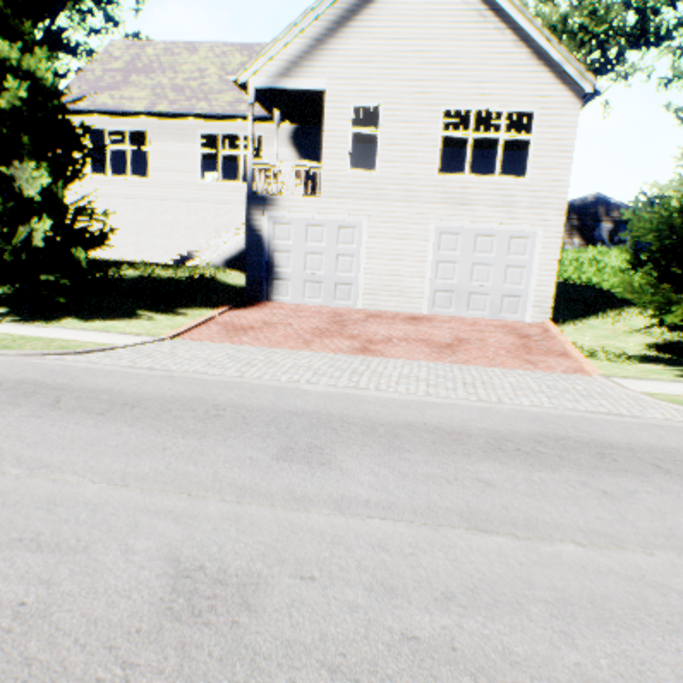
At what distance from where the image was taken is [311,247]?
1866 cm

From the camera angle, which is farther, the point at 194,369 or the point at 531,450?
the point at 194,369

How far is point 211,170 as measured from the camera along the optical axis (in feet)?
112

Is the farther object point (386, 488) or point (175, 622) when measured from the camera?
point (386, 488)

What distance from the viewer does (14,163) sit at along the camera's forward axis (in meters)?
13.9

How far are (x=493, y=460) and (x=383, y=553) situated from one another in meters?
2.63

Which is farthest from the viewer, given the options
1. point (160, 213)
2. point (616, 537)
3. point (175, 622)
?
point (160, 213)

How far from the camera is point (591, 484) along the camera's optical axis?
19.2 ft

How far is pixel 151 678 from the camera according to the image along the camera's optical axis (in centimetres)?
288

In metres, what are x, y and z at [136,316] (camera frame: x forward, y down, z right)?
(15.58, -0.64, -5.70)

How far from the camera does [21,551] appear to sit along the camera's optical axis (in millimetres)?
4028

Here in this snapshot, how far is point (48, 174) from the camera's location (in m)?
13.9

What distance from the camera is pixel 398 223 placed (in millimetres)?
18026

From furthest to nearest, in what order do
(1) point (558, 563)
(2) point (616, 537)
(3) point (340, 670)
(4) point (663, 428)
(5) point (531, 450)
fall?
(4) point (663, 428), (5) point (531, 450), (2) point (616, 537), (1) point (558, 563), (3) point (340, 670)

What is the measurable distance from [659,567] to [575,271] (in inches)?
1237

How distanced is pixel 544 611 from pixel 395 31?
17.6 meters

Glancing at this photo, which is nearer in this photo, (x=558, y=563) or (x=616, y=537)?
(x=558, y=563)

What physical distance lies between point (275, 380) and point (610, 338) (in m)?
11.7

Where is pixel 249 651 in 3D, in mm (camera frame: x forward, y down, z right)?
(3111, 1831, -538)

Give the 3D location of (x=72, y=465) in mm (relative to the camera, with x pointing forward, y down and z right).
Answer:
(5627, 1297, -2754)

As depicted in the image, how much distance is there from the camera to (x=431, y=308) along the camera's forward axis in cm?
1828

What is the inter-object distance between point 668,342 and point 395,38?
12.4m

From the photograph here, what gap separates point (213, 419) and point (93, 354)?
16.4 ft
